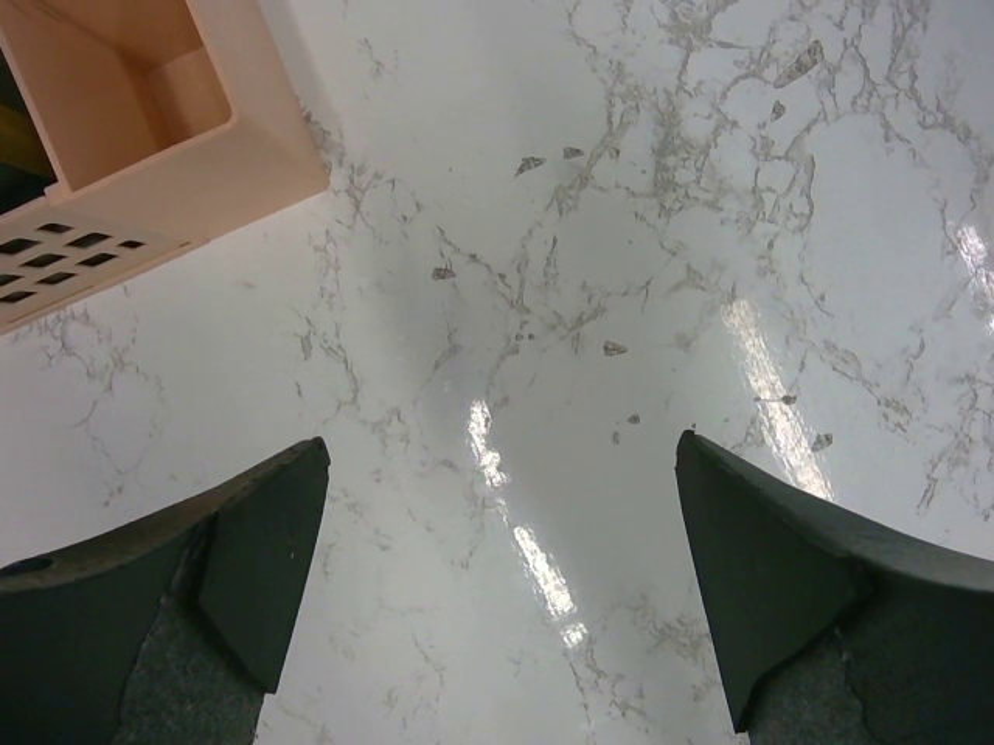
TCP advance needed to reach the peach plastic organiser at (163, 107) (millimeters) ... 191
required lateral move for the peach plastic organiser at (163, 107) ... left
